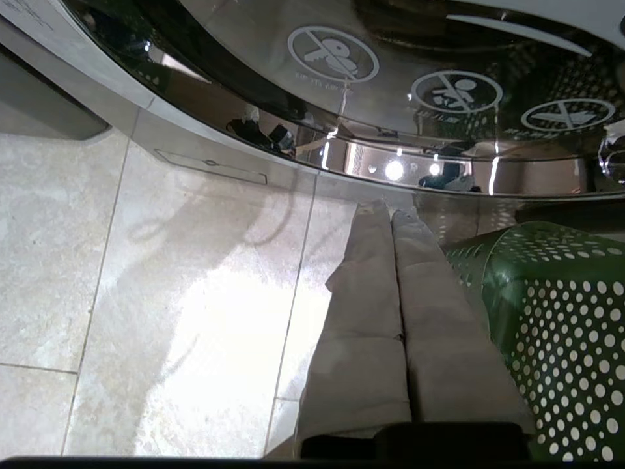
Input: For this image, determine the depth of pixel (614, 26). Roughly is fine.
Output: Depth: 18 centimetres.
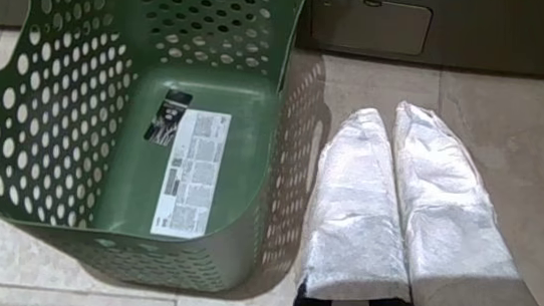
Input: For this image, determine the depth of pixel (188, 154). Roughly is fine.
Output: Depth: 91 centimetres.
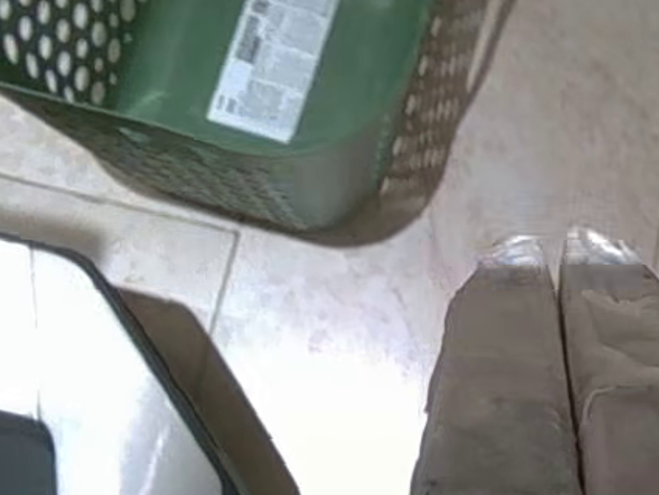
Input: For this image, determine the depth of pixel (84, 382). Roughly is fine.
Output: Depth: 54 centimetres.
